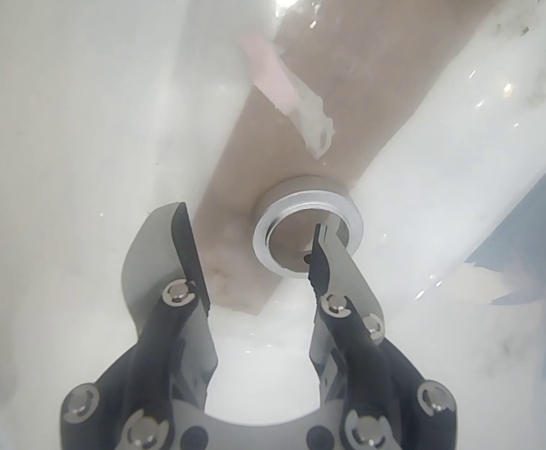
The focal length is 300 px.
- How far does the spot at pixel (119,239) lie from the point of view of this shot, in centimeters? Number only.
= 14.9
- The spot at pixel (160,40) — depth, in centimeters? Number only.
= 10.3
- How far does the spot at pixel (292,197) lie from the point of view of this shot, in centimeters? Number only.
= 13.0
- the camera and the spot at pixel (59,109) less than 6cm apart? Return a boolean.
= false
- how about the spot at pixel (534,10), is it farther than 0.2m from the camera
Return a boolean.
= false
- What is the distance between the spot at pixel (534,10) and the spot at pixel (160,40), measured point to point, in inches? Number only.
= 5.4
